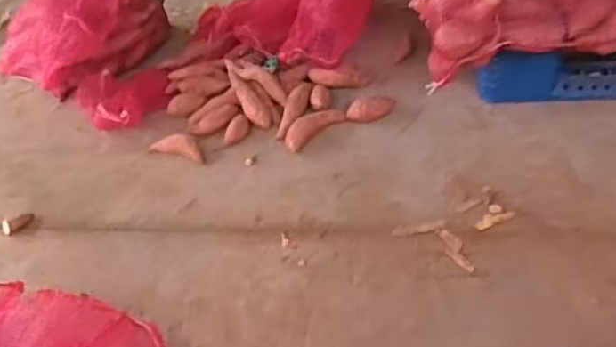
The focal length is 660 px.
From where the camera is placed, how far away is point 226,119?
140.1cm

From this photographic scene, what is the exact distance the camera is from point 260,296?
1081mm

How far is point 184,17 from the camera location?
1770mm

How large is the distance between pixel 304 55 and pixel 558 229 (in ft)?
2.14

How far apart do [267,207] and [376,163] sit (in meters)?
0.23

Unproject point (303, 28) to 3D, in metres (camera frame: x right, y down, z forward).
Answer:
(-0.009, -0.316, 1.440)

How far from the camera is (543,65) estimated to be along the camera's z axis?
131.4 cm

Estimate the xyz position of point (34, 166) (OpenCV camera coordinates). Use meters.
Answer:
(-0.565, -0.014, 1.376)

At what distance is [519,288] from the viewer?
3.387 feet

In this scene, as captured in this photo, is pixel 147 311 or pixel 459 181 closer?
pixel 147 311

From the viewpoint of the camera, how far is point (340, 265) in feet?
3.63

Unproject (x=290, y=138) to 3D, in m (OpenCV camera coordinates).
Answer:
(-0.035, -0.072, 1.354)

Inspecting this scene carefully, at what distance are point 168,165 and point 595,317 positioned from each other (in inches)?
32.61

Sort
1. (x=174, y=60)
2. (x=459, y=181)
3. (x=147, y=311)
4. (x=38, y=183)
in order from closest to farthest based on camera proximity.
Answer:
(x=147, y=311) < (x=459, y=181) < (x=38, y=183) < (x=174, y=60)

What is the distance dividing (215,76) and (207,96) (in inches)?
2.34

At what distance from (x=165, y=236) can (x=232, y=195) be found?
5.77 inches

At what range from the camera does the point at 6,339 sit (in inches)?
37.71

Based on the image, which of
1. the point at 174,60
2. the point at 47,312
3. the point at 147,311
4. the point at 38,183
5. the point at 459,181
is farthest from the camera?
the point at 174,60

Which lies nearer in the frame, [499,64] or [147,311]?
[147,311]

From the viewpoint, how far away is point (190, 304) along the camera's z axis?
110.2 centimetres

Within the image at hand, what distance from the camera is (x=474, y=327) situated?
99.4cm

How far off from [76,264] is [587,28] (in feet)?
3.33

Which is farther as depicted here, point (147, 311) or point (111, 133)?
point (111, 133)
